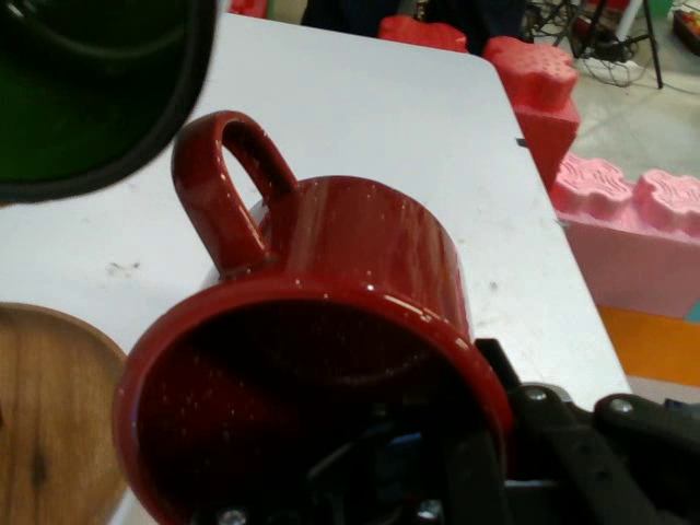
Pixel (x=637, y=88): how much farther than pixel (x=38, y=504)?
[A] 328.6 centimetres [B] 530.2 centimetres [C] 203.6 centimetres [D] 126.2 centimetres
[C] 203.6 centimetres
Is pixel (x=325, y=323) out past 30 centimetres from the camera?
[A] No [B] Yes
[A] No
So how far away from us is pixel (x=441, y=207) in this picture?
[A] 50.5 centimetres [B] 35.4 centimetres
[A] 50.5 centimetres
